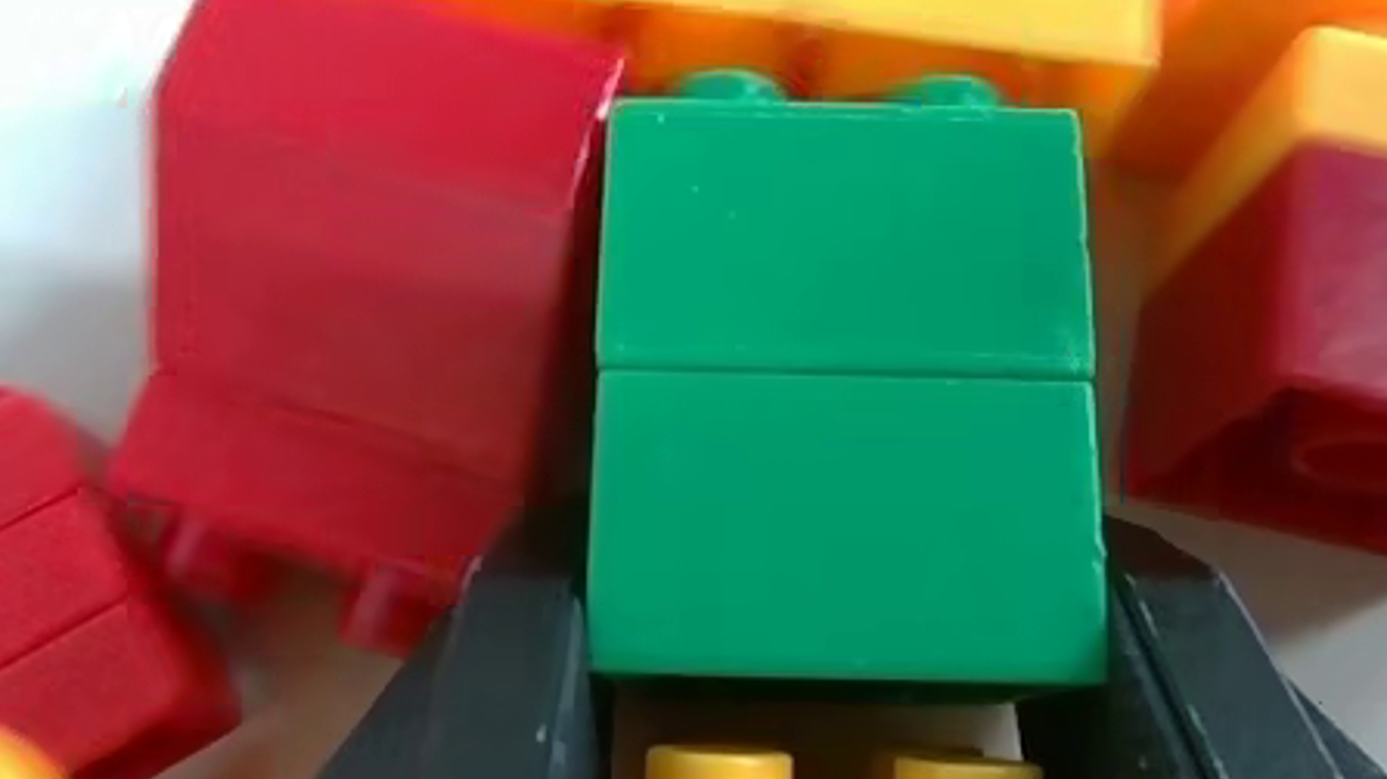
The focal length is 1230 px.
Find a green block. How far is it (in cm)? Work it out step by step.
Location: (795, 526)
Edges: (595, 521), (1101, 534)
Apparent size = sqrt((1101 - 595)**2 + (534 - 521)**2) = 506 px
True size ~ 3.1 cm
Depth = focal length * true size / apparent size = 1230 * 3.1 / 506 = 7.5 cm
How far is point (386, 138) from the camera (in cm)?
8.5
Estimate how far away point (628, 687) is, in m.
0.08
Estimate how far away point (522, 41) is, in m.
0.09
